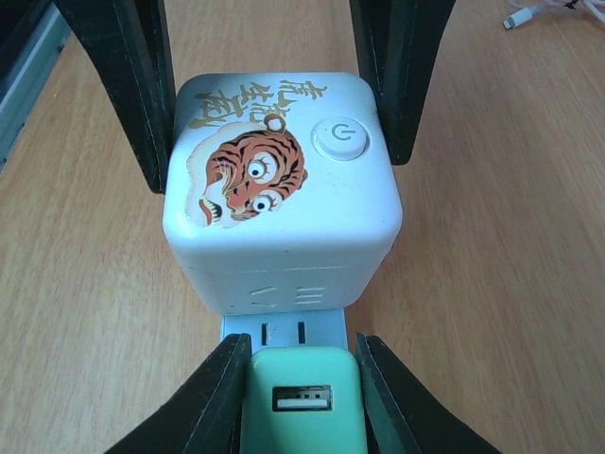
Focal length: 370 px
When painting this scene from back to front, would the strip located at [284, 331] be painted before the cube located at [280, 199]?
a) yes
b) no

a)

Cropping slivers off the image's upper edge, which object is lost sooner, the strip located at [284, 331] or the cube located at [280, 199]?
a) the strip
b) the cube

b)

